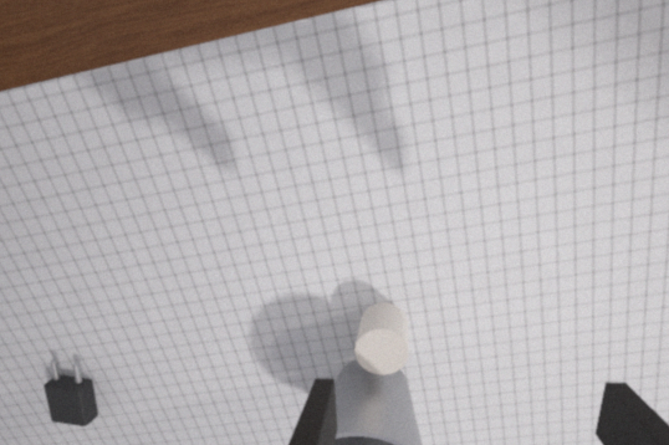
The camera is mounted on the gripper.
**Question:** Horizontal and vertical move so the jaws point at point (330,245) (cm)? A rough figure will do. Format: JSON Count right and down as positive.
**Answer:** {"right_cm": -7, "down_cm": -2}

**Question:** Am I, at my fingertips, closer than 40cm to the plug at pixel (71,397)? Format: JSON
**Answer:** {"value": true}

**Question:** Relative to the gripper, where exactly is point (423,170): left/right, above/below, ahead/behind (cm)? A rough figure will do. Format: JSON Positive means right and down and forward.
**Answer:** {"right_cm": -1, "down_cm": -7, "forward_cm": 13}

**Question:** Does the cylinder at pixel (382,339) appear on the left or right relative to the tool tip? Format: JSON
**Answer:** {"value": "left"}

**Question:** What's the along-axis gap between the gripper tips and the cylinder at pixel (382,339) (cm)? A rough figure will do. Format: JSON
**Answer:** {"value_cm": 10}

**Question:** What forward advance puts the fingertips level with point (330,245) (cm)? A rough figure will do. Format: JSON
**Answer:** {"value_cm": 14}

